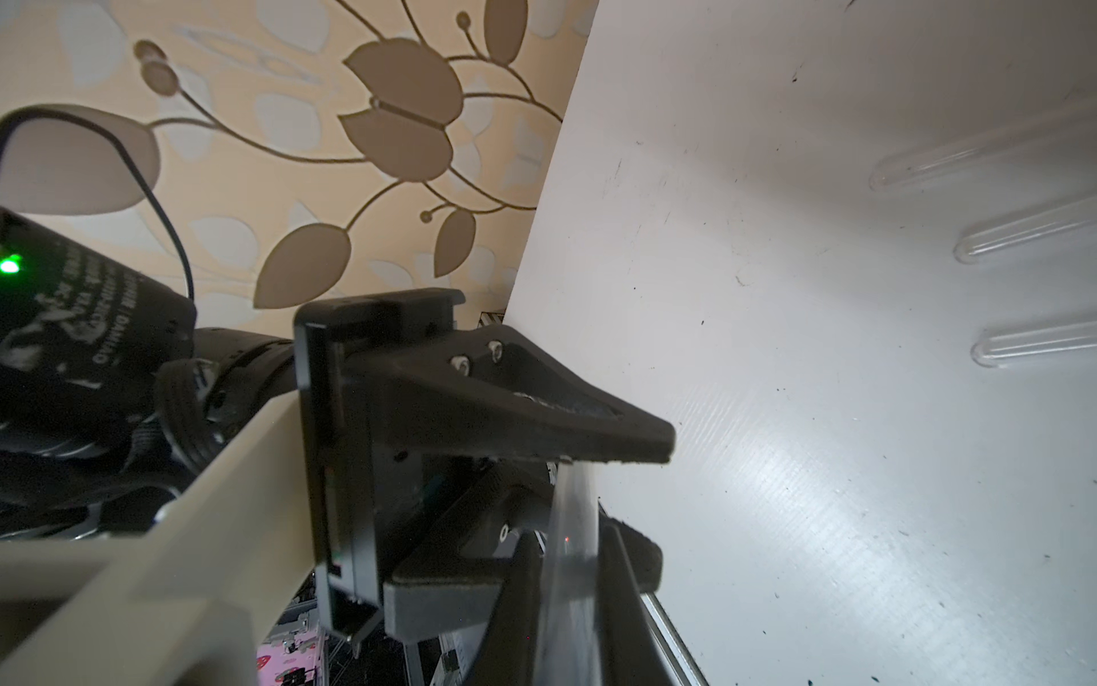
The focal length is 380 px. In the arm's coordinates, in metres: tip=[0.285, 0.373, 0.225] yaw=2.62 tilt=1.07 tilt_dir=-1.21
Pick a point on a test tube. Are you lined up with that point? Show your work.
Test tube: pixel (916, 165)
Going straight down, the gripper lands at: (868, 462)
Error right in the picture ≈ 0.034 m
Error up in the picture ≈ 0.151 m
Picture right, in the arm's axes = (cos(yaw), sin(yaw)) = (cos(2.62), sin(2.62)) = (-0.867, 0.498)
Picture up, in the arm's axes = (-sin(yaw), cos(yaw)) = (-0.498, -0.867)
Move = error right · picture right + error up · picture up = 0.034 · (-0.867, 0.498) + 0.151 · (-0.498, -0.867) = (-0.105, -0.114) m
New position = tip + move = (0.285, 0.373) + (-0.105, -0.114) = (0.180, 0.259) m
Length of the move = √((-0.105)² + (-0.114)²) = 0.155 m
Lined up (within 0.02 m)? 0.155 ≥ 0.02, so no
